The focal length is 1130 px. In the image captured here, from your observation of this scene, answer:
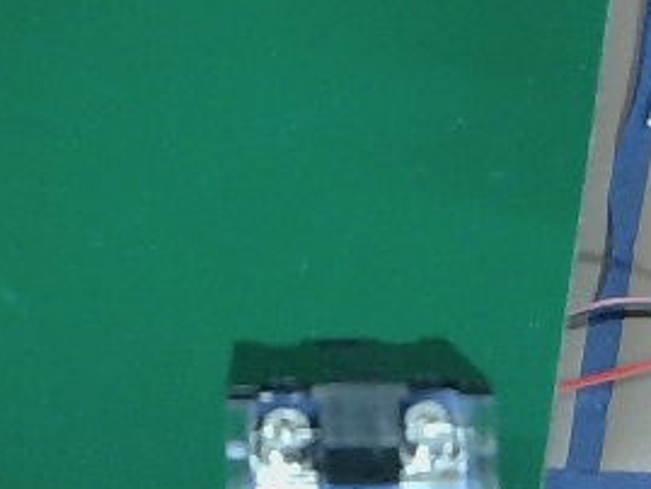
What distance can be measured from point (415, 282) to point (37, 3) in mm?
92

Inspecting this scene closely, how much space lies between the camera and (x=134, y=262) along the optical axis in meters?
0.222

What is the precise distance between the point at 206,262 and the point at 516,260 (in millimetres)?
63

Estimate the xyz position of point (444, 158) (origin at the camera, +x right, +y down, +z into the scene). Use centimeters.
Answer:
(2.3, -1.7, 22.4)

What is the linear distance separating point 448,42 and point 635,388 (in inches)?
5.74

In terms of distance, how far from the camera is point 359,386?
0.449ft

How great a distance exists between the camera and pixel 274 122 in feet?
0.716

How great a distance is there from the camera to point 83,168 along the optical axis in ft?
0.707

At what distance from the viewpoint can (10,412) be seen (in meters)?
0.228

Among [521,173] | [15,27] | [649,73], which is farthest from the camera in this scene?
[649,73]

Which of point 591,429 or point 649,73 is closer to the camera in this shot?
point 649,73

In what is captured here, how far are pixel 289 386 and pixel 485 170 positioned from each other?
0.100 meters

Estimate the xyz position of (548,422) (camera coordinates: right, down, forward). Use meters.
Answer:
(0.046, 0.037, 0.242)

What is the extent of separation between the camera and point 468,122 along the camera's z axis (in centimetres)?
22.2

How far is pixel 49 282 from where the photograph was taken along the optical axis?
0.221 metres

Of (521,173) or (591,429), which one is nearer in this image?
(521,173)

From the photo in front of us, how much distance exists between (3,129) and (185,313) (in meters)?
0.051

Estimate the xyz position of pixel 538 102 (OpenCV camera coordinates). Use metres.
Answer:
(0.042, -0.028, 0.223)

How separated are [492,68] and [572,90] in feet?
0.054

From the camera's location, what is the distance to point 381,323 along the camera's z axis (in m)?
0.232

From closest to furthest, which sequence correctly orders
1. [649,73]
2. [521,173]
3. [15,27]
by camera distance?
[15,27] → [521,173] → [649,73]

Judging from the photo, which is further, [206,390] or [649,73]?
[649,73]

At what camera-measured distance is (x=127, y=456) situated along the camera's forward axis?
0.234 metres
